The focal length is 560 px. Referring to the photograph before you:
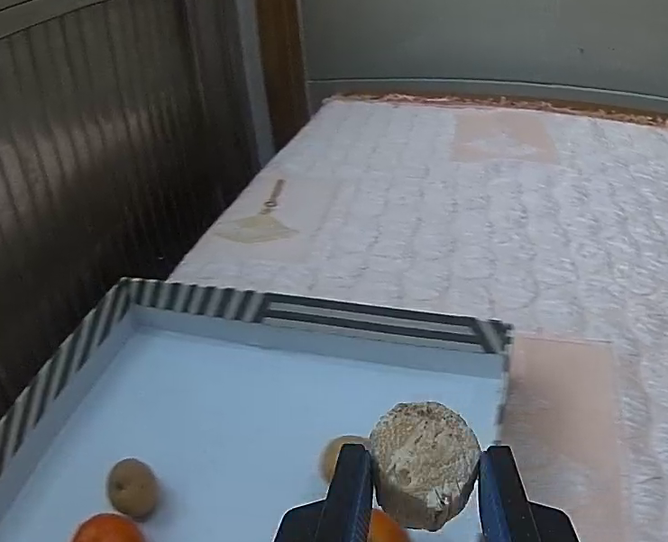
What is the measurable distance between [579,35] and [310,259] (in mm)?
569

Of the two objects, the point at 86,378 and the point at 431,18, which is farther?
the point at 431,18

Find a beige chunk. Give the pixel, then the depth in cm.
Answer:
(427, 479), 10.9 cm

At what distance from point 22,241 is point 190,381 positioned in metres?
0.232

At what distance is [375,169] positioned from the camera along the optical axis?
19.28 inches

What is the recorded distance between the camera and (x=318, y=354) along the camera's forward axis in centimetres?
28.8

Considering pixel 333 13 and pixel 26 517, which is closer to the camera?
pixel 26 517

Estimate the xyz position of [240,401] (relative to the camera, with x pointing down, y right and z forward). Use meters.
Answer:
(0.063, -0.048, 0.268)

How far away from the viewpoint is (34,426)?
0.797 ft

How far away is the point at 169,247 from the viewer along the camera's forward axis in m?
0.618

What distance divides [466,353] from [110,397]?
189 mm

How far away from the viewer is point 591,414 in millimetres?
235

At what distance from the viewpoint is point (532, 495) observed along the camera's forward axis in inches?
8.05

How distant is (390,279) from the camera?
34.3cm

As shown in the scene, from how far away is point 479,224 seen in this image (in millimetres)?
391

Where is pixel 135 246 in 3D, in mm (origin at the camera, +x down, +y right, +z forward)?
(-29, -208, 556)

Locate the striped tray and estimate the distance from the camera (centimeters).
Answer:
(304, 314), 28.0 centimeters

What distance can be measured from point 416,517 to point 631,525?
13.4 cm

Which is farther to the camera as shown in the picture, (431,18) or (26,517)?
(431,18)
